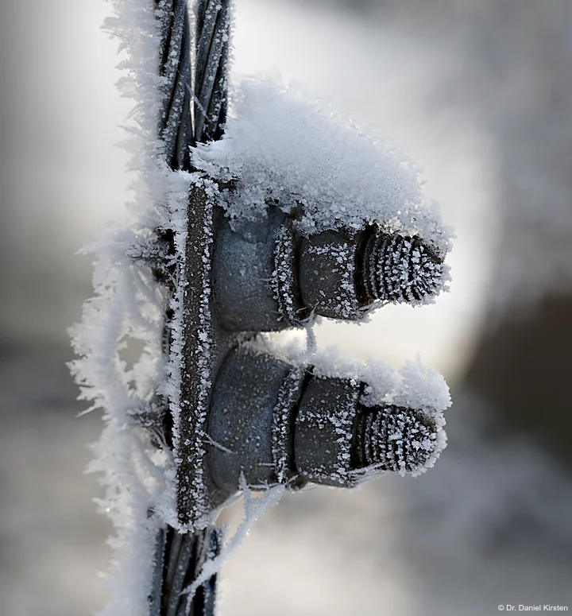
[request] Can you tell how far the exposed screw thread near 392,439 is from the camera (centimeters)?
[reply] Roughly 11.5 cm from the viewpoint.
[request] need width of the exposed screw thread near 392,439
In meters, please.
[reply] 0.009 m or so.
